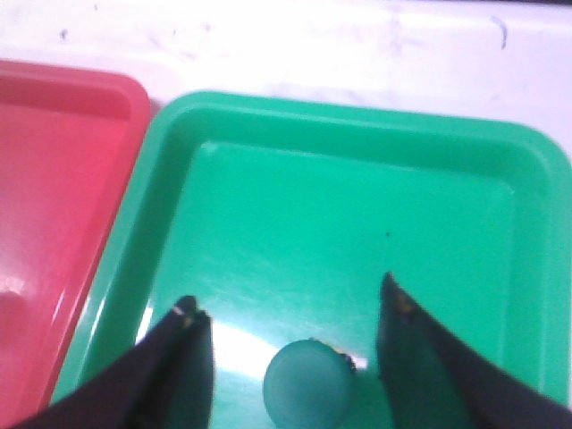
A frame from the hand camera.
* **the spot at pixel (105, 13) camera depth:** 38.6 centimeters.
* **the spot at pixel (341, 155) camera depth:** 29.9 centimeters.
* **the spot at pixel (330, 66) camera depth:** 33.5 centimeters.
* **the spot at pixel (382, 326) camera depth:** 11.8 centimeters.
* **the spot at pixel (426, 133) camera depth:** 26.6 centimeters.
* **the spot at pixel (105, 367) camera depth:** 8.0 centimeters.
